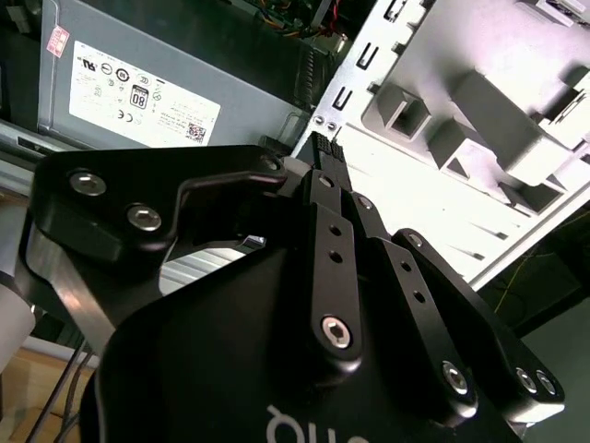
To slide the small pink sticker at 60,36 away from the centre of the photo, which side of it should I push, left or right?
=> right
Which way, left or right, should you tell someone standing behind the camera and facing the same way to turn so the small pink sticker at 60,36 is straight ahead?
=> left
